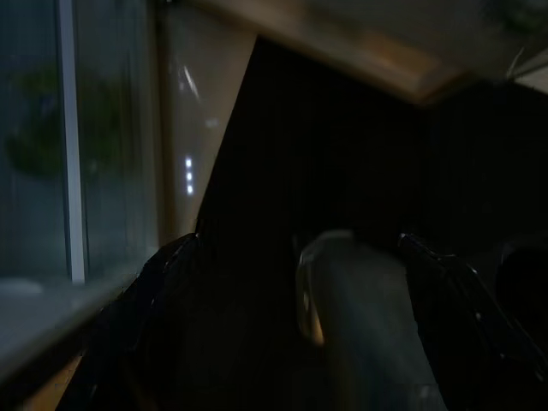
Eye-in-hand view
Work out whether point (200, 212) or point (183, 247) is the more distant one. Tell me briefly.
That's point (200, 212).
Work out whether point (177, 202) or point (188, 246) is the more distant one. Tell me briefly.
That's point (177, 202).
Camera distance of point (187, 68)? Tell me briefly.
It's 25.1 inches away.
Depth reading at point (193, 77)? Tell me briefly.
It's roughly 25.2 inches from the lens.
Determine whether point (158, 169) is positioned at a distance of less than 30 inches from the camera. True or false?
True
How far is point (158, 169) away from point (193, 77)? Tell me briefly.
approx 7.4 inches
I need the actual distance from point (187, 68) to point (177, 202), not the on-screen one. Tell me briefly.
About 9.9 inches.
